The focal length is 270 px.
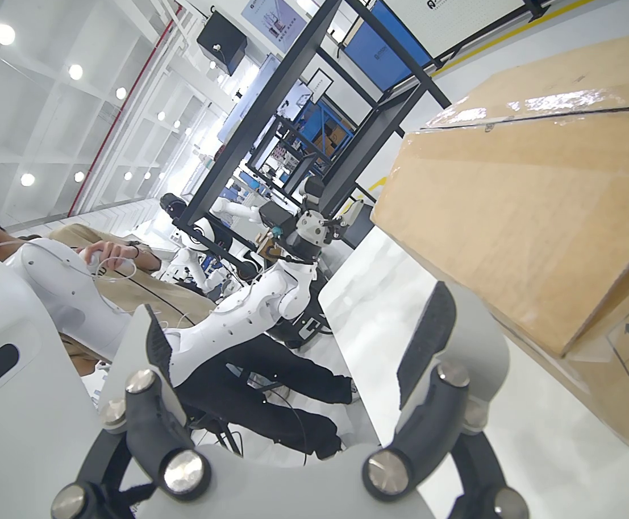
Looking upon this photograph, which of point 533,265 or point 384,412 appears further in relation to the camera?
point 384,412

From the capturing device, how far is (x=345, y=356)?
51.3cm

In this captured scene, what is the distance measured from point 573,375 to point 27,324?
17.98 inches

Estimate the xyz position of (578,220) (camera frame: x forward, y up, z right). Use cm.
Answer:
(13.7, 1.9, 13.3)

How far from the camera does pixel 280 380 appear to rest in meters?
1.010

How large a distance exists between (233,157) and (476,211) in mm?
769

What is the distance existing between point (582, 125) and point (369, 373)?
399 millimetres

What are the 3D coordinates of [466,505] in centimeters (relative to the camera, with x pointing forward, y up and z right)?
(6.1, -5.9, 3.7)

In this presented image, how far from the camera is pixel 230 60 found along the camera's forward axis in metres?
3.314

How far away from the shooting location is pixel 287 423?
0.891m

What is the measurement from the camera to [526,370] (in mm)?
271

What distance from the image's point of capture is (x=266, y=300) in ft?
1.816

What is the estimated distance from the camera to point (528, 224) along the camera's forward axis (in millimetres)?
166

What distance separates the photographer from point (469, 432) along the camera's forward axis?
71mm

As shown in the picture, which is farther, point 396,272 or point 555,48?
point 555,48

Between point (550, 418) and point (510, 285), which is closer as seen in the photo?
point (510, 285)

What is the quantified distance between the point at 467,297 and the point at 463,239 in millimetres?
133
